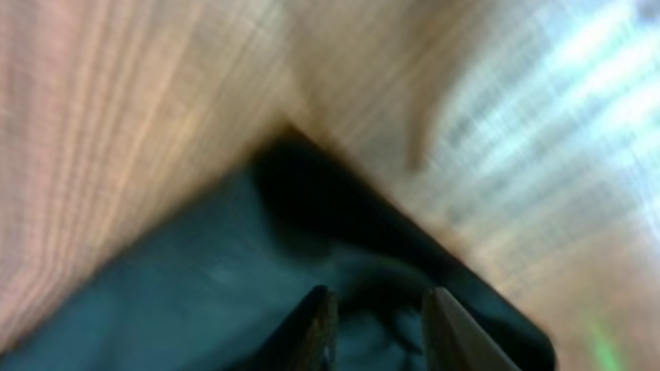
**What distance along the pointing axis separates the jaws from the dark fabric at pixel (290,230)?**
Approx. 1.3 inches.

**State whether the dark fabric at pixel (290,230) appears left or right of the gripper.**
Left.

